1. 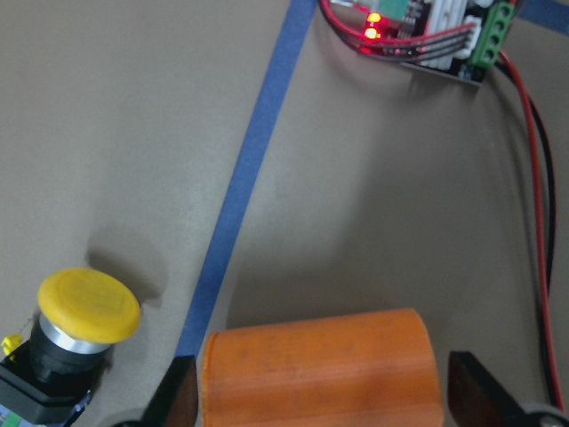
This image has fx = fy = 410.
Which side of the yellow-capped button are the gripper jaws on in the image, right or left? right
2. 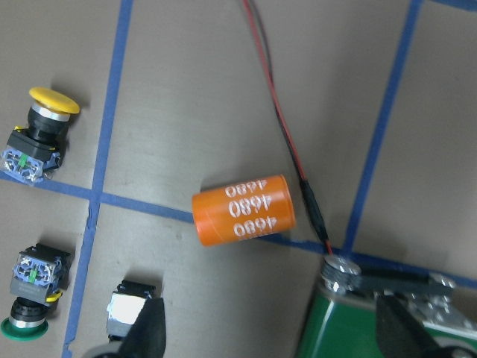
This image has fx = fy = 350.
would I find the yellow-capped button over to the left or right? left
